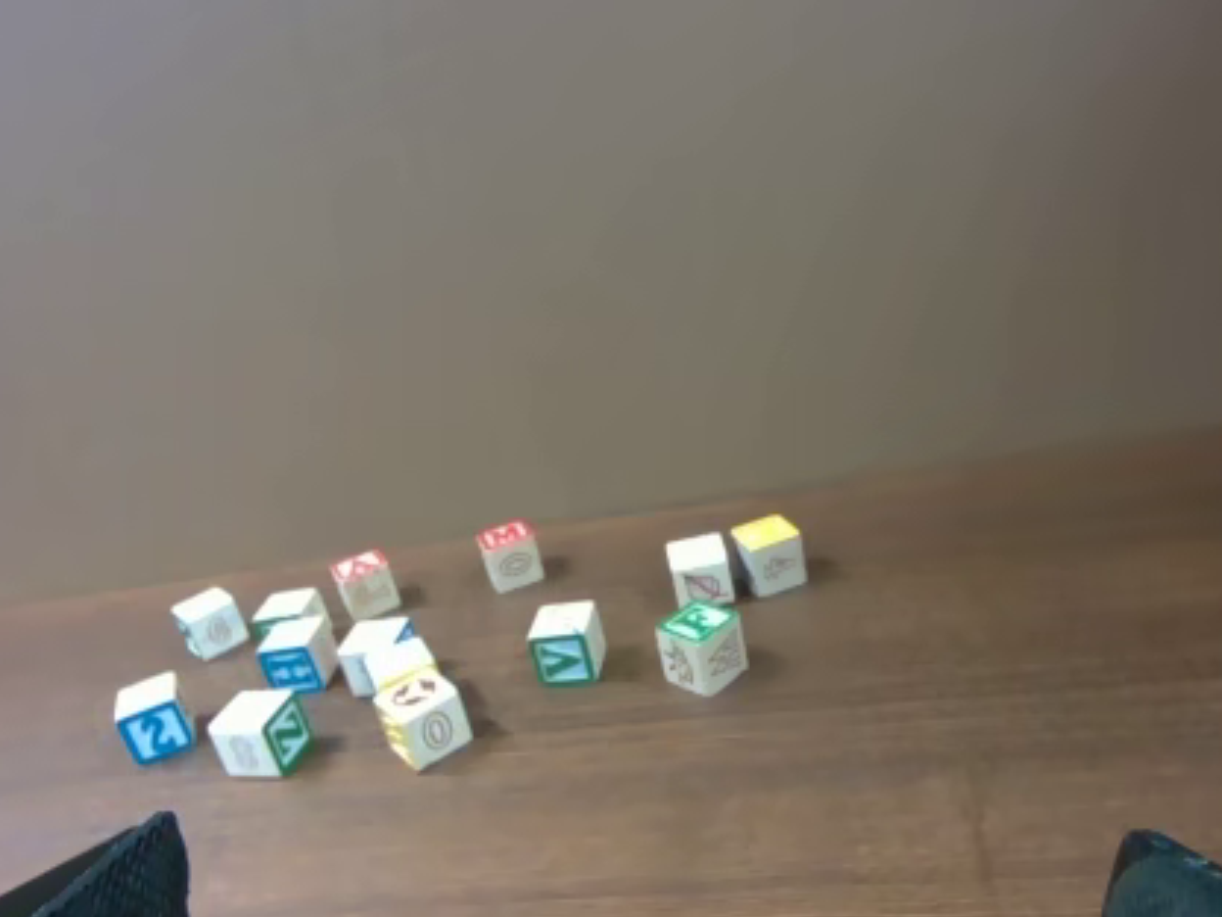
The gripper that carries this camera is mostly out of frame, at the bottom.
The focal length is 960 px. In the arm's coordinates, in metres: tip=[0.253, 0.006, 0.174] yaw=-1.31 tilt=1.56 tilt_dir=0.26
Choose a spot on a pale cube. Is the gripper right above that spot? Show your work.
Pale cube: at (424, 709)
Going straight down, the gripper lands: below the image
Error right in the image ≈ -0.131 m
Error up in the image ≈ 0.275 m
Image right, in the arm's axes = (cos(yaw), sin(yaw)) = (cos(-1.31), sin(-1.31)) = (0.258, -0.966)
Image up, in the arm's axes = (-sin(yaw), cos(yaw)) = (0.966, 0.258)
Move = error right · image right + error up · image up = -0.131 · (0.258, -0.966) + 0.275 · (0.966, 0.258) = (0.232, 0.197) m
Goal = tip + move = (0.253, 0.006) + (0.232, 0.197) = (0.485, 0.203) m
Length of the move = √(0.232² + 0.197²) = 0.304 m
Lined up (within 0.02 m)? 0.304 ≥ 0.02, so no
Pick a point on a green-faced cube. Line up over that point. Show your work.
Green-faced cube: at (697, 636)
Going straight down, the gripper lands: below the image
Error right in the image ≈ -0.008 m
Error up in the image ≈ 0.300 m
Image right, in the arm's axes = (cos(yaw), sin(yaw)) = (cos(-1.31), sin(-1.31)) = (0.258, -0.966)
Image up, in the arm's axes = (-sin(yaw), cos(yaw)) = (0.966, 0.258)
Move = error right · image right + error up · image up = -0.008 · (0.258, -0.966) + 0.300 · (0.966, 0.258) = (0.288, 0.085) m
Goal = tip + move = (0.253, 0.006) + (0.288, 0.085) = (0.541, 0.091) m
Length of the move = √(0.288² + 0.085²) = 0.300 m
Lined up before moving (within 0.02 m)? 0.300 ≥ 0.02, so no
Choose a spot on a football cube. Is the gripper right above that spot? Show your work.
Football cube: at (259, 730)
Going straight down, the gripper lands: below the image
Error right in the image ≈ -0.211 m
Error up in the image ≈ 0.282 m
Image right, in the arm's axes = (cos(yaw), sin(yaw)) = (cos(-1.31), sin(-1.31)) = (0.258, -0.966)
Image up, in the arm's axes = (-sin(yaw), cos(yaw)) = (0.966, 0.258)
Move = error right · image right + error up · image up = -0.211 · (0.258, -0.966) + 0.282 · (0.966, 0.258) = (0.218, 0.277) m
Goal = tip + move = (0.253, 0.006) + (0.218, 0.277) = (0.471, 0.283) m
Length of the move = √(0.218² + 0.277²) = 0.352 m
Lined up (within 0.02 m)? 0.352 ≥ 0.02, so no
